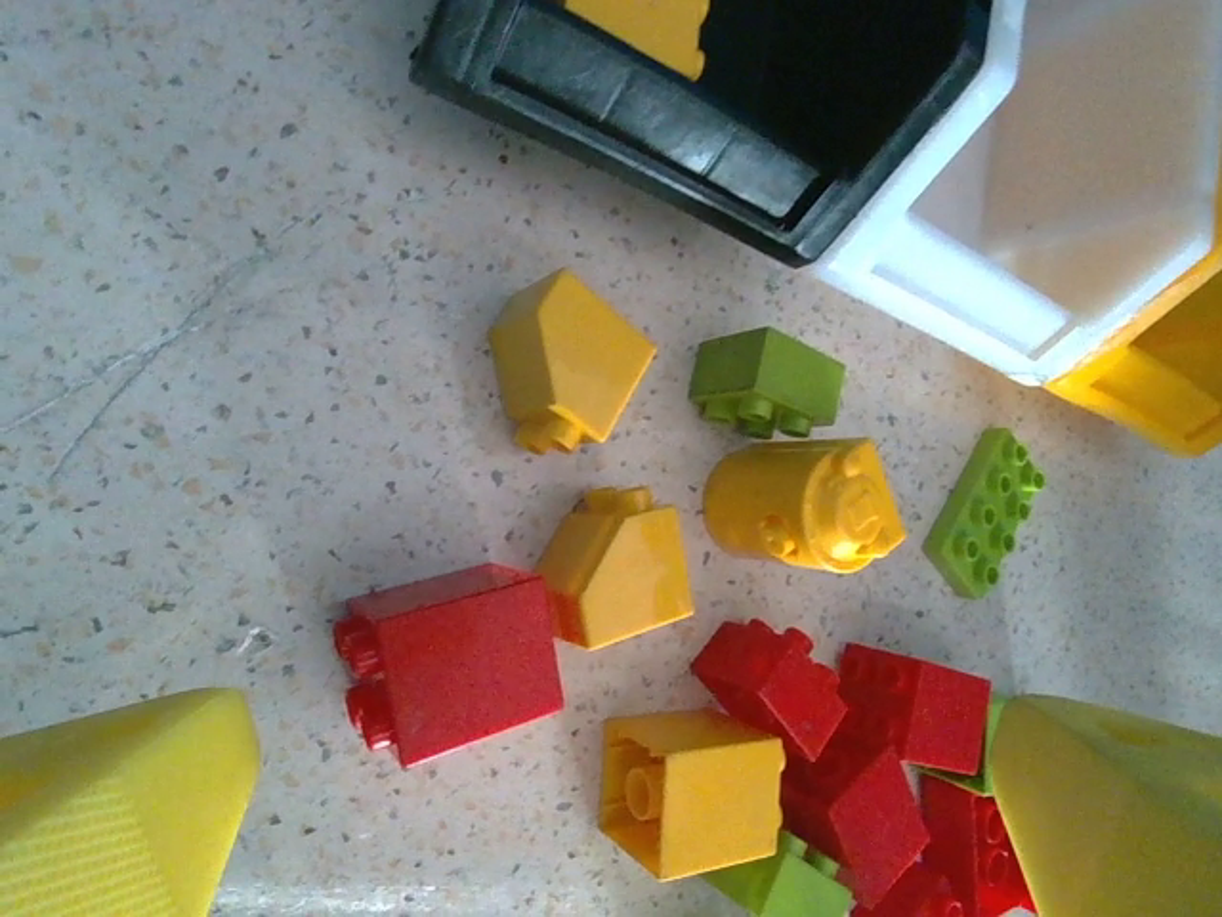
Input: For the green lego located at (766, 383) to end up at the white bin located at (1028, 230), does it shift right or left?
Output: right
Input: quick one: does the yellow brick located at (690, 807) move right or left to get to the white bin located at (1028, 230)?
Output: right
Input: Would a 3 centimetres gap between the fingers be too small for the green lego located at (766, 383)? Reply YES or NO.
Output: YES
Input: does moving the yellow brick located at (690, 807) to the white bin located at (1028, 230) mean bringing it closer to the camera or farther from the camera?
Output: farther
